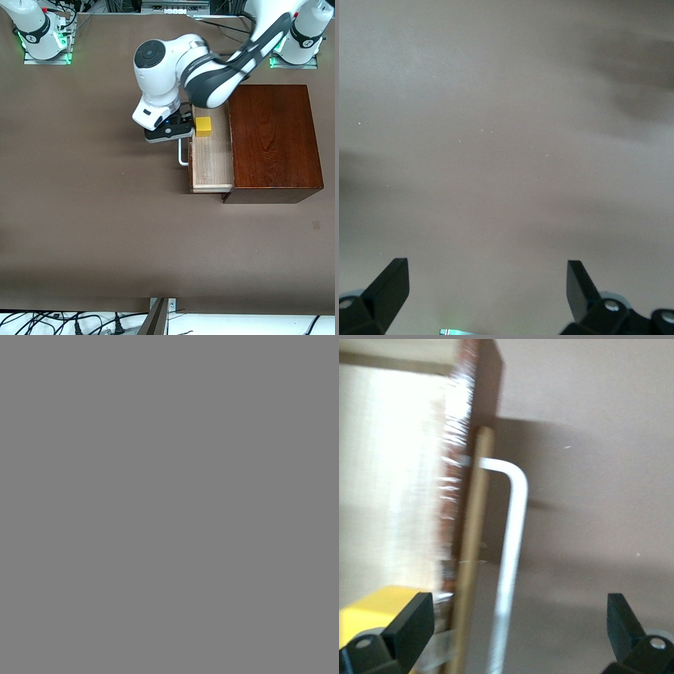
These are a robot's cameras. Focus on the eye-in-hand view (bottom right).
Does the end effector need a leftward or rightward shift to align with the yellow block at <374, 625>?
left
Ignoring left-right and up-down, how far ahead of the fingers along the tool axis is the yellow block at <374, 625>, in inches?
0.8
